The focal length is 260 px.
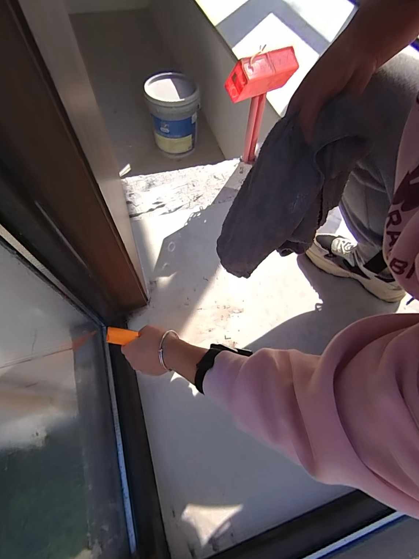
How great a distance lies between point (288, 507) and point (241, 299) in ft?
1.285

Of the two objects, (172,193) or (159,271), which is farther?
(172,193)

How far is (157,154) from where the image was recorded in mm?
1783

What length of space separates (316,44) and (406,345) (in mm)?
1659

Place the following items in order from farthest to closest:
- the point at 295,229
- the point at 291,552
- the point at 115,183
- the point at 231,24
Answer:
the point at 231,24 → the point at 115,183 → the point at 291,552 → the point at 295,229

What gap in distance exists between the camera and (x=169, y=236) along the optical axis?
704 mm

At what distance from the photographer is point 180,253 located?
678 mm

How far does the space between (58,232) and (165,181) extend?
1.852 feet

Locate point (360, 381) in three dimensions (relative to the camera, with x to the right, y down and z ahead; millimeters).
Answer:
(115, 77, 197)

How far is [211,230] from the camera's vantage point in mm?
717

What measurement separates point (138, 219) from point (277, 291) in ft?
1.407

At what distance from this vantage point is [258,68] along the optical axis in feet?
1.913

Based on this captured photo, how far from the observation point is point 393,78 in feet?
1.114

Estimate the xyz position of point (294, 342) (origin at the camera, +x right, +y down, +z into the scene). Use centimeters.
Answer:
(19.1, 14.3, 58.6)

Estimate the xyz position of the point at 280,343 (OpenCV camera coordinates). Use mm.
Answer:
(158, 143, 583)

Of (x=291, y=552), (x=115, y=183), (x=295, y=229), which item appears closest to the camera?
(x=295, y=229)

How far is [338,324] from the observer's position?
60.3 cm

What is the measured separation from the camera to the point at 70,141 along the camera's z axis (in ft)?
0.828

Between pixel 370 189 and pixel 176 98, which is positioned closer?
pixel 370 189

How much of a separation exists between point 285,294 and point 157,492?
0.466 meters

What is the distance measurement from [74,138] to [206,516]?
58.2 centimetres

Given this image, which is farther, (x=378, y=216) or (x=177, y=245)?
(x=177, y=245)

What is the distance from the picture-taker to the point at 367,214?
46.2 centimetres
